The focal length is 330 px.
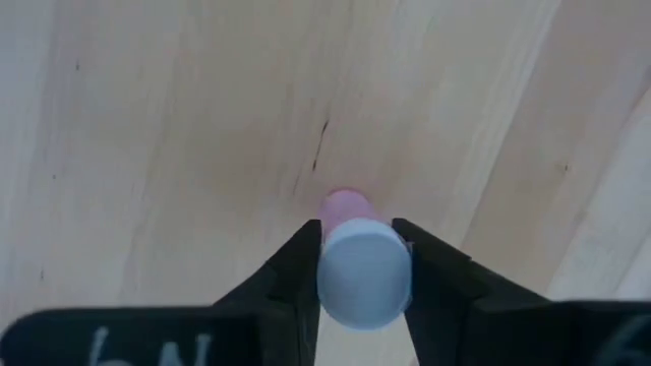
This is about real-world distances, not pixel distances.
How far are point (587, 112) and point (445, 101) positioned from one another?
62 mm

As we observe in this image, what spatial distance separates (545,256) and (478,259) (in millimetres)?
31

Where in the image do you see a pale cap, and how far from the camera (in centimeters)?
[363, 275], 8.0 centimeters

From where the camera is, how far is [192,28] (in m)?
0.129

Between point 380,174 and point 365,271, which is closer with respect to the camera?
point 365,271

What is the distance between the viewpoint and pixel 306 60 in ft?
0.433

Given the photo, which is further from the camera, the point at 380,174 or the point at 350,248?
the point at 380,174

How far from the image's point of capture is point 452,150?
0.459ft

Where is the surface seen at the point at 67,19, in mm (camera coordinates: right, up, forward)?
(-100, 63, 127)

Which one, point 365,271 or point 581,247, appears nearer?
point 365,271

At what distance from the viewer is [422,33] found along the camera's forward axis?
13.1 centimetres

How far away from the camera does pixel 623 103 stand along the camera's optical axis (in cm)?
13.8

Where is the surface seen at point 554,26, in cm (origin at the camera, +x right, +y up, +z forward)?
(9.3, 6.3, 13.2)

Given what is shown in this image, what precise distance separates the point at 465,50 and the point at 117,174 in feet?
0.501

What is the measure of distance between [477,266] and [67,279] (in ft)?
0.549

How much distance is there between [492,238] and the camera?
0.147m

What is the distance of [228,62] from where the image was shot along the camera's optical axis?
13.1 cm

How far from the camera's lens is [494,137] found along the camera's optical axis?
0.139 meters
